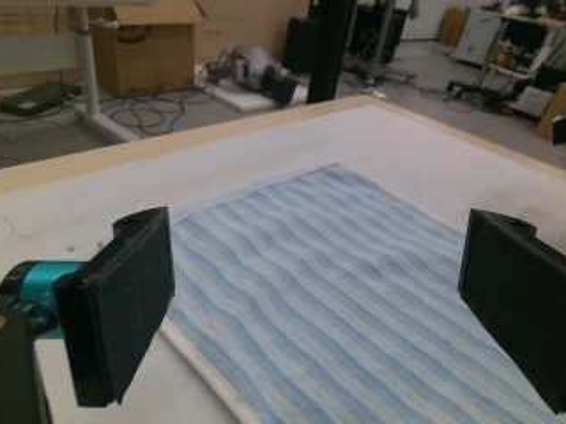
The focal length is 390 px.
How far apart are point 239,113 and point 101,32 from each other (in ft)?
2.815

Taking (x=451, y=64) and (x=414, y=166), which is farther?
(x=451, y=64)

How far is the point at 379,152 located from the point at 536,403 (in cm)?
32.0

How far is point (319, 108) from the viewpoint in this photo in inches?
23.77

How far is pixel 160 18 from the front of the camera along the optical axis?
6.831 feet

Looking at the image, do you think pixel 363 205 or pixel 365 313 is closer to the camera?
pixel 365 313

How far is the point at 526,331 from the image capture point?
7.6cm

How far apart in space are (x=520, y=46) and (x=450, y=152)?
3.899 m

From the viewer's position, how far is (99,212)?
298 mm

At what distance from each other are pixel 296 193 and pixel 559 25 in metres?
3.874

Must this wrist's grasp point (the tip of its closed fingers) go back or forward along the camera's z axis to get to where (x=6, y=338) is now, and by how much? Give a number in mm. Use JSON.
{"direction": "back", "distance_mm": 57}

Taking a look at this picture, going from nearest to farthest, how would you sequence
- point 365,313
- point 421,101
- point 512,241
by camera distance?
point 512,241 → point 365,313 → point 421,101

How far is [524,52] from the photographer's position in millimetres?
3531

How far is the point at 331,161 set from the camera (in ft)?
1.427

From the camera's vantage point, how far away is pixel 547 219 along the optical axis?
39.6 centimetres

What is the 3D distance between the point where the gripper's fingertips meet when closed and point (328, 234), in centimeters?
20.7

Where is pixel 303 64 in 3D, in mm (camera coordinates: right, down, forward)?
(166, -1204, 3125)

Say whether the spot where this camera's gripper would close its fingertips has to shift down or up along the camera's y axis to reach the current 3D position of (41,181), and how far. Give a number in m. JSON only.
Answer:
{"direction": "up", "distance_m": 0.035}

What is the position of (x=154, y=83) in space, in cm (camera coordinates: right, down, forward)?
(-77.5, -77.7, 231.1)

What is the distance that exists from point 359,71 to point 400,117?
3.141 meters

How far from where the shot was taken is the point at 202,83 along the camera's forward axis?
2.519 metres

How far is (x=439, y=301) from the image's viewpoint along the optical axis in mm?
271

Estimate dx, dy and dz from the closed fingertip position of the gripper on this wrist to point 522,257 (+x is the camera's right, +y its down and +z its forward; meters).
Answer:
(0.040, 0.002, -0.036)

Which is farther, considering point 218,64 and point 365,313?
point 218,64

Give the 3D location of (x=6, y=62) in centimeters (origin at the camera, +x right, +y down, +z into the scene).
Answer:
(-111.3, -60.2, 152.2)

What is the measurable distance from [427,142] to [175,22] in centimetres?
205.7

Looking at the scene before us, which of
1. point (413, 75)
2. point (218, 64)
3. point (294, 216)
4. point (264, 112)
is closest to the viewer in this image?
point (294, 216)
